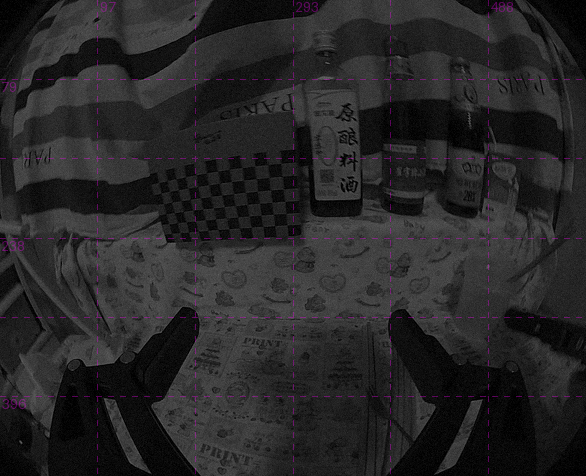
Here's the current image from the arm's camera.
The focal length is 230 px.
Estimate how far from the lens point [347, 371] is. I'd say 9.1 inches.
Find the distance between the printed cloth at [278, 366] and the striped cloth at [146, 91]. About 17.3 inches, straight-line.
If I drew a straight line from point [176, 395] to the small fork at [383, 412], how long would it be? roughly 9.2 inches
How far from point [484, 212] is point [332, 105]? Estimated: 11.7 inches.
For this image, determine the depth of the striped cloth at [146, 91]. 9.1 inches from the camera.
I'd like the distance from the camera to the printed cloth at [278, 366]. About 9.7 inches.
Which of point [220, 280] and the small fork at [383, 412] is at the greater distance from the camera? Point [220, 280].
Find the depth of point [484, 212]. That's 10.6 inches.
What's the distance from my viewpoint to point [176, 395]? 7.8 inches, roughly.
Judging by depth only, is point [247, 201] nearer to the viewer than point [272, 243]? Yes
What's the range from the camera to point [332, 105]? Point [332, 105] sits about 8.9 inches away.
